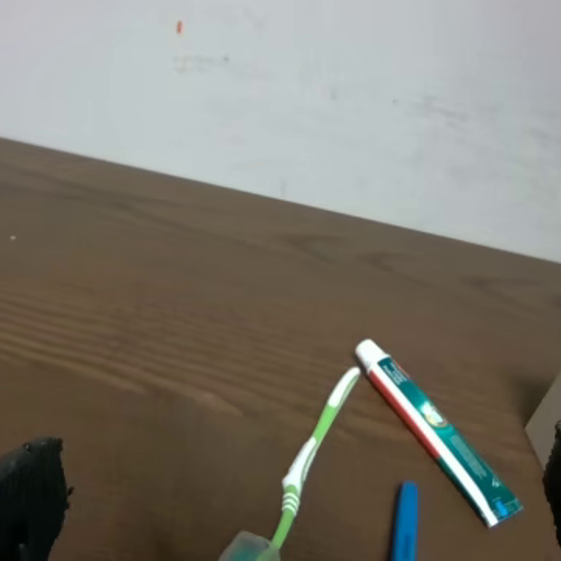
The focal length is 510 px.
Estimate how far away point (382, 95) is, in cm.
55.1
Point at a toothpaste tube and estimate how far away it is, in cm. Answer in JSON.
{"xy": [491, 499], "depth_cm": 29.0}
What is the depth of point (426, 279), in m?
0.521
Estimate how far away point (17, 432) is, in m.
0.279
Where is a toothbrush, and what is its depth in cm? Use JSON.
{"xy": [295, 480], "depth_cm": 27.8}
